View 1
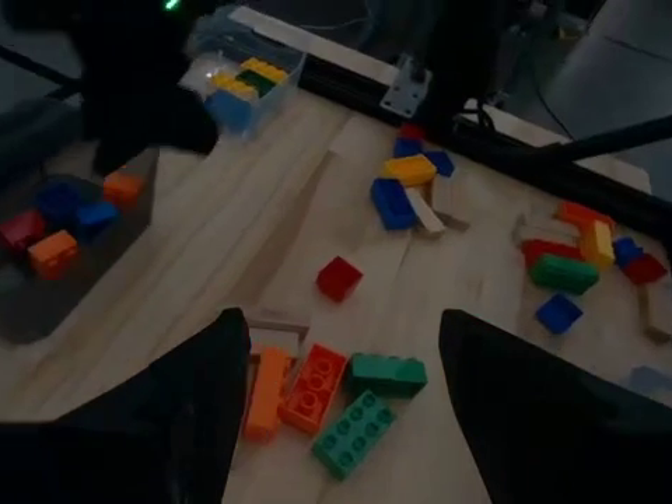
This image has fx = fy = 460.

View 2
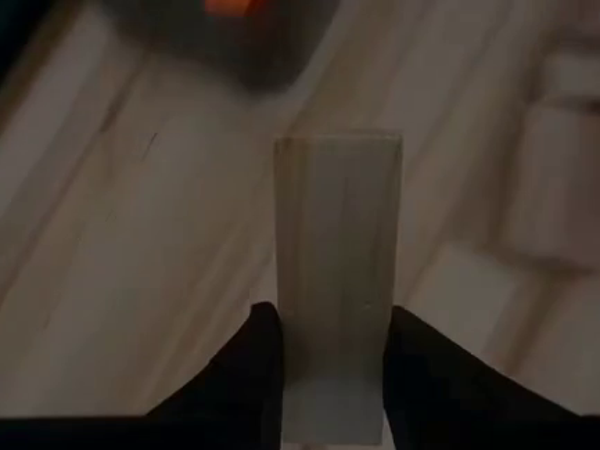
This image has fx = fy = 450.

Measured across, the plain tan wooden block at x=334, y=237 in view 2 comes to 0.024 m.
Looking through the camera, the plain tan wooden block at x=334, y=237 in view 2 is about 0.091 m away.
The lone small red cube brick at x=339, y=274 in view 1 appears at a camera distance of 0.432 m.
